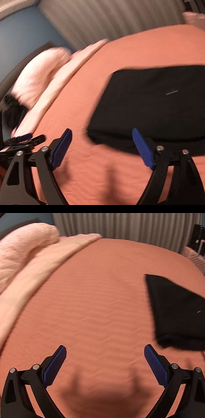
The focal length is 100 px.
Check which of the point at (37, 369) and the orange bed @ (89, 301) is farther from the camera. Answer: The orange bed @ (89, 301)
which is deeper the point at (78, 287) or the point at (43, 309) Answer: The point at (78, 287)
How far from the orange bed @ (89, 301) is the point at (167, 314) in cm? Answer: 22.6 cm
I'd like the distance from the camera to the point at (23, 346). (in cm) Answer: 20.8 cm
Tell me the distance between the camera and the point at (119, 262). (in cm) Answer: 44.3 cm
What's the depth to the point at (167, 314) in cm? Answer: 21.6 cm
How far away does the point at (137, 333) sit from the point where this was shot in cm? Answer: 21.5 cm
